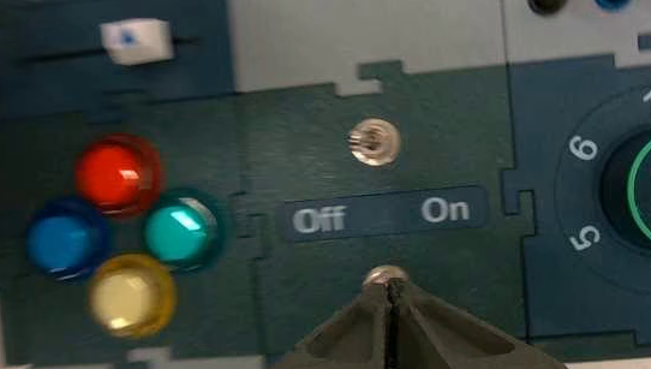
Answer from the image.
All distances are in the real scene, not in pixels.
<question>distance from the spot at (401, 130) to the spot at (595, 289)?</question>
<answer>Approximately 89 millimetres.</answer>
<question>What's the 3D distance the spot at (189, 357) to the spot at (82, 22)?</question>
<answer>Approximately 135 millimetres.</answer>
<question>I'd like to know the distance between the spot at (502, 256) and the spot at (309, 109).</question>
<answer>Approximately 88 millimetres.</answer>
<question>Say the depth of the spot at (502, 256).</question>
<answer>Approximately 179 millimetres.</answer>
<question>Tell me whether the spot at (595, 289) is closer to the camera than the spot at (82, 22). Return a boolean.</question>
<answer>True</answer>
